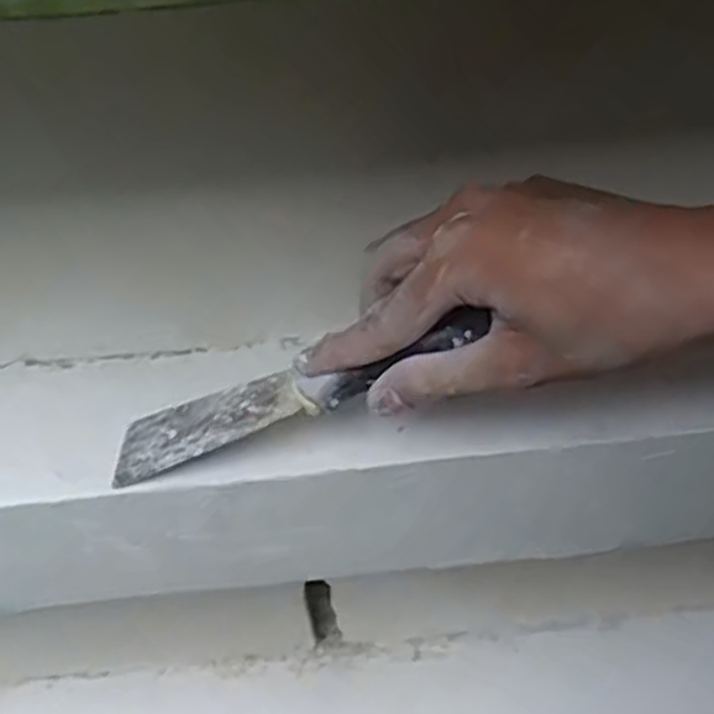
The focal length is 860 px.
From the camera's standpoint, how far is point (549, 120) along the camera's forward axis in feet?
1.261

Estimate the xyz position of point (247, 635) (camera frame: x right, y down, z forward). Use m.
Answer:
(-0.076, 0.194, 0.614)

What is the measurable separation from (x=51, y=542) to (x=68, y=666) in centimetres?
27.9

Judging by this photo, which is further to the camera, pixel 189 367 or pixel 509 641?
pixel 509 641

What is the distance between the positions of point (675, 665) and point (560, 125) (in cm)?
38.3

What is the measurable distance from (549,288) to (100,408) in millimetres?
226

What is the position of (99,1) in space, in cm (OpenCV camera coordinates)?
(-6.5, -8.9, 21.8)

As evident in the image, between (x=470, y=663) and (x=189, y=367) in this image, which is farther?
(x=470, y=663)

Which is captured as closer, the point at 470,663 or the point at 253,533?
the point at 253,533

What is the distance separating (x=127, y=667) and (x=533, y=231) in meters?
0.474

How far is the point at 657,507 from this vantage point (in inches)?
15.36

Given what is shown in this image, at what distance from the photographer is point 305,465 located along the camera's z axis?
36.4cm

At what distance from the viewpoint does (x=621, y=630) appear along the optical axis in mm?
591

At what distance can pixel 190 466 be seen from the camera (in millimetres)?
362

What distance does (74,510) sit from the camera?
0.370 metres

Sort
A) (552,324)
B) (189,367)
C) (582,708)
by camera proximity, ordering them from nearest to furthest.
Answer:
(552,324)
(189,367)
(582,708)

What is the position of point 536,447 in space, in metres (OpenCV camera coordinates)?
(0.075, 0.038, 0.358)

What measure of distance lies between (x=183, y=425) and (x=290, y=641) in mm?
290

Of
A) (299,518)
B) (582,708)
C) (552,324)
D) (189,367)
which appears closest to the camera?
(552,324)

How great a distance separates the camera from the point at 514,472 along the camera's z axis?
368mm

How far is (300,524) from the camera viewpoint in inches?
15.19

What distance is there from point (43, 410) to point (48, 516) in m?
0.059

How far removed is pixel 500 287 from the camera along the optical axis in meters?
0.284
